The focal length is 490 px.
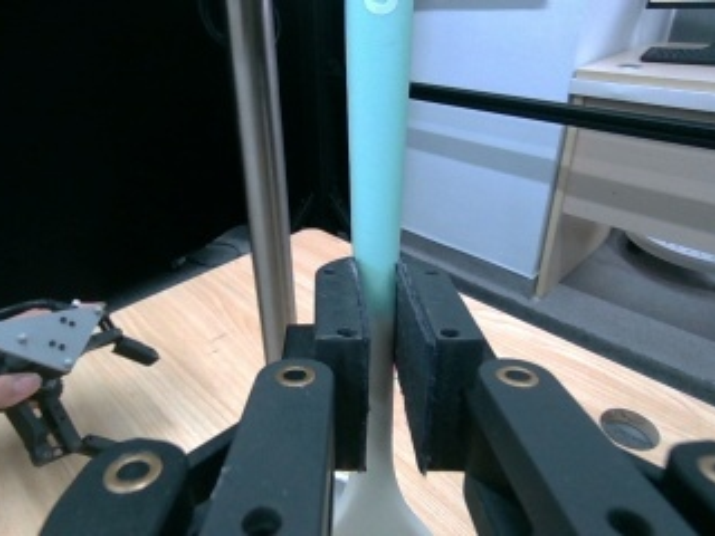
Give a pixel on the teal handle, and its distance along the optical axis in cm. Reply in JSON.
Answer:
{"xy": [376, 135], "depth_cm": 8.5}

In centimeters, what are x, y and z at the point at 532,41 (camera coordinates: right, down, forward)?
(48.0, -62.3, 135.1)

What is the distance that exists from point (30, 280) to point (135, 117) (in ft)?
1.893

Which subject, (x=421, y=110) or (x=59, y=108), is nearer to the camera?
(x=59, y=108)

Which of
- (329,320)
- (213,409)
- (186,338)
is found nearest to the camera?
(329,320)

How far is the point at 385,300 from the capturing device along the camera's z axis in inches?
4.09

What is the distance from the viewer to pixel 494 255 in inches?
67.83

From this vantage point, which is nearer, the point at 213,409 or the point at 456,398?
the point at 456,398

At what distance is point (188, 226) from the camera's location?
173.2cm

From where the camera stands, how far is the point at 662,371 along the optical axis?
138.8cm

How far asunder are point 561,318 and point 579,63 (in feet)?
2.520

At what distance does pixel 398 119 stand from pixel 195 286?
2.122 ft

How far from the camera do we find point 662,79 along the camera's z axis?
46.81 inches

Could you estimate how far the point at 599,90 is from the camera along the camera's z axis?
1277 mm

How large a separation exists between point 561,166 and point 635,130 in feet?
1.334

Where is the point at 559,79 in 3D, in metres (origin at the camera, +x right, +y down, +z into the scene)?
(0.548, -0.514, 1.343)

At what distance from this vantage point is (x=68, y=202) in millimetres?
1380

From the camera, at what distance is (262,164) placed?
20.2 centimetres
